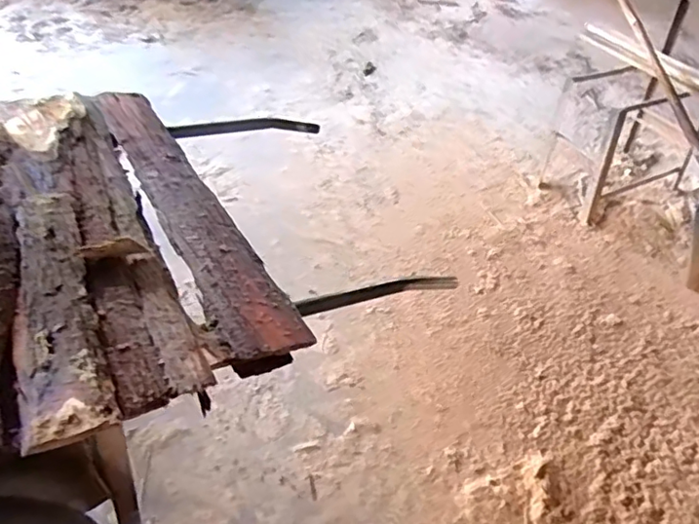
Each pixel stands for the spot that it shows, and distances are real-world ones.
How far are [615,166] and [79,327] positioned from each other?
235.9 cm

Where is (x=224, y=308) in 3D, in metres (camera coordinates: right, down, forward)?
(-0.212, 0.079, 0.995)

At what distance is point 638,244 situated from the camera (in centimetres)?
219.3

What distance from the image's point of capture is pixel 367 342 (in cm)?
185.3

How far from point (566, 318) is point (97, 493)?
1.462 meters

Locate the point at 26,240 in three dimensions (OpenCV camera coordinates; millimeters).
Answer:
(-557, -38, 1028)

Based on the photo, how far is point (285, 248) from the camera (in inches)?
89.40

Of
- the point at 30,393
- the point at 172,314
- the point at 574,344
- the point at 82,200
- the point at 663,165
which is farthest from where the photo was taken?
the point at 663,165

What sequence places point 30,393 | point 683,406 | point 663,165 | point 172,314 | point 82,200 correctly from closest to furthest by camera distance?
1. point 30,393
2. point 172,314
3. point 82,200
4. point 683,406
5. point 663,165

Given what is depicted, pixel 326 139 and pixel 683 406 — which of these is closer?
pixel 683 406

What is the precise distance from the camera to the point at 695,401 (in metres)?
1.679

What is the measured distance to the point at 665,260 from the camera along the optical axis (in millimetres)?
2119

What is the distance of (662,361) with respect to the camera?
1791mm

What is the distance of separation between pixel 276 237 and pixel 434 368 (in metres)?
0.870

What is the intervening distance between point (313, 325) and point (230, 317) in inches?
36.03

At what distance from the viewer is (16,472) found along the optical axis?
1.014 m

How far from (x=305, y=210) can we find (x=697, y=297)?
4.897 ft

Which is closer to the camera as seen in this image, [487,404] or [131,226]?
[131,226]

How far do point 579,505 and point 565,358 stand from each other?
18.68 inches

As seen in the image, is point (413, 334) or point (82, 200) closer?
point (82, 200)

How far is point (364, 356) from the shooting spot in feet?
5.959

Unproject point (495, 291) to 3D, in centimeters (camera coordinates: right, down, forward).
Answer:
(51.3, 10.4, 200.1)

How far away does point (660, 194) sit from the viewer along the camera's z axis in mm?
2381
